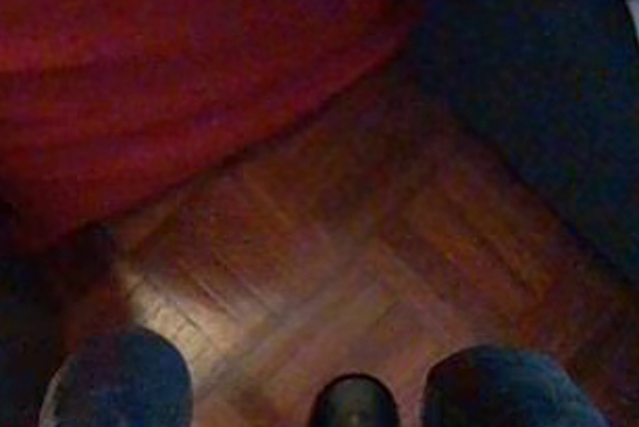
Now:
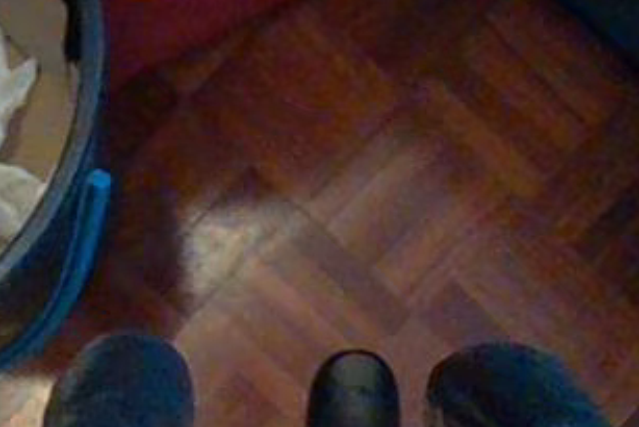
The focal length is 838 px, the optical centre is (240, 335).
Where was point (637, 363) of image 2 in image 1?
out of view
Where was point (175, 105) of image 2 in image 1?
[117, 258]
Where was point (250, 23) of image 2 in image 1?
[195, 179]
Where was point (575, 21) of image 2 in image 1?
[525, 186]
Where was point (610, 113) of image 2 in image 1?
[558, 281]
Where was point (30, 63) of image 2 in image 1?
out of view
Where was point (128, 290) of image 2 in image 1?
out of view
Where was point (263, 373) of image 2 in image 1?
out of view
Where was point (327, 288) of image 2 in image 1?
out of view
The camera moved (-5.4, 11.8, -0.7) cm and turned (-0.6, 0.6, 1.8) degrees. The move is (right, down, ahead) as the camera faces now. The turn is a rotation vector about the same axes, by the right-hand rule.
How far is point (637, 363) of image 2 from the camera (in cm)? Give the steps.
Same point in image 1: out of view, so can't triangulate
Depth ≈ 64.1 cm
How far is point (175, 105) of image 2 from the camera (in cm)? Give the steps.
Same point in image 1: (117, 258)
Lens distortion: small
Corrected for the turn = (117, 258) rotated by (0.6, -0.6, -1.8) degrees = (105, 253)
Parallax in y = 253 − 105 = 148 px
Pixels from centre = 253 − 335 = -82 px
Depth = (focal length × move down − pixels from centre × move ahead) ÷ parallax = (838 × 11.8 − (-82) × (-0.7)) ÷ 148 = (9888.4 − 57.4) ÷ 148 = 9831 ÷ 148 = 66.4 cm
